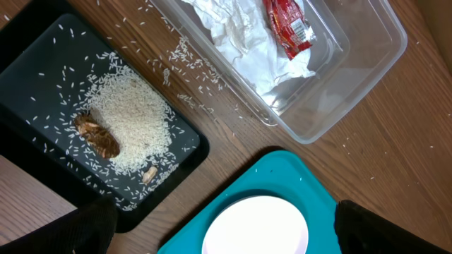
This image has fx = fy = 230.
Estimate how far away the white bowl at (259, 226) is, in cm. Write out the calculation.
Real span ≈ 16.6 cm
Edge pixels: (211, 225), (306, 225)
Apparent span = 306 − 211 = 95 px
Distance = focal length × real span / apparent span = 230 × 16.6 / 95 = 40.2 cm
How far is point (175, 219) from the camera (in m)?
0.366
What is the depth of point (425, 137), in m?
0.439
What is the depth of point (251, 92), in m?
0.289
